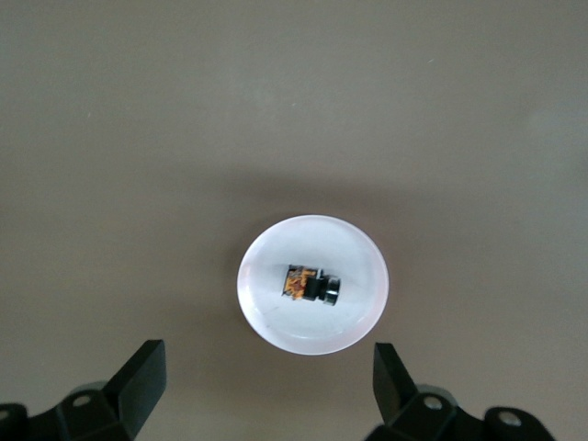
Input: What would you say the width of the plate at (303, 326) is?
A. 80.0 cm
B. 38.6 cm
C. 18.7 cm
D. 165.8 cm
Output: C.
Input: Give the depth of the plate at (303, 326) relative to the camera.
A. 80.4 cm
B. 138.3 cm
C. 46.7 cm
D. 27.2 cm
Output: C.
